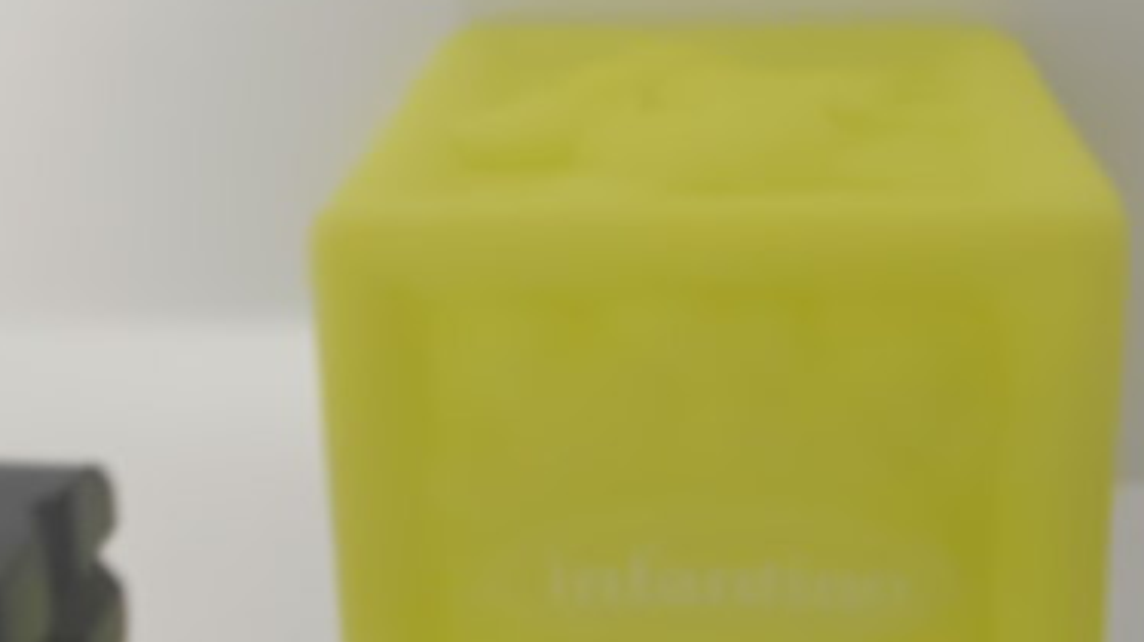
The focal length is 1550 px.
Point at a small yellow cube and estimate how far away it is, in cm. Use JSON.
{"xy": [726, 325], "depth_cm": 10.5}
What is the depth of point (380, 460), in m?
0.11
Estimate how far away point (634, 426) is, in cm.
10.6
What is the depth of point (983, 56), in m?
0.14
